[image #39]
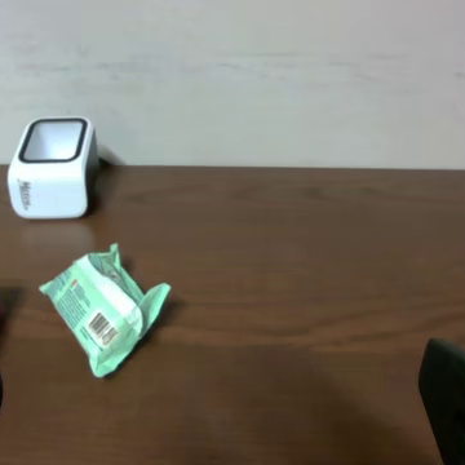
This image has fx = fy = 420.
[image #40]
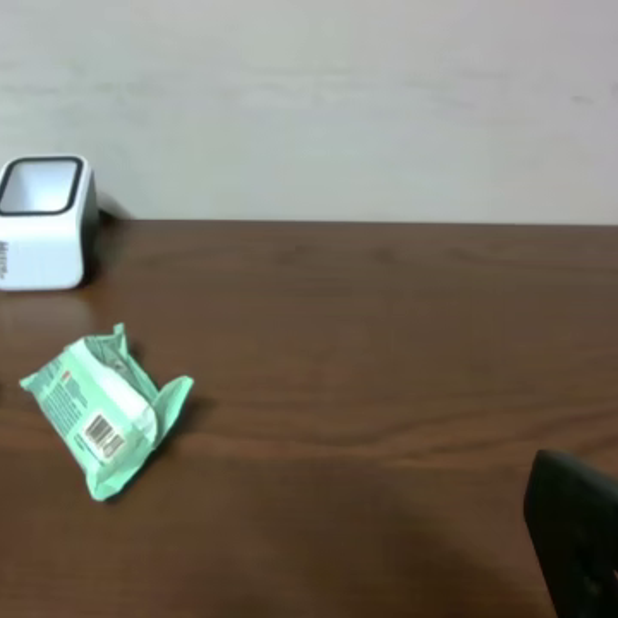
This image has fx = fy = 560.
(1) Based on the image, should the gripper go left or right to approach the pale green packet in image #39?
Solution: Left
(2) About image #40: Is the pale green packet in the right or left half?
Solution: Left
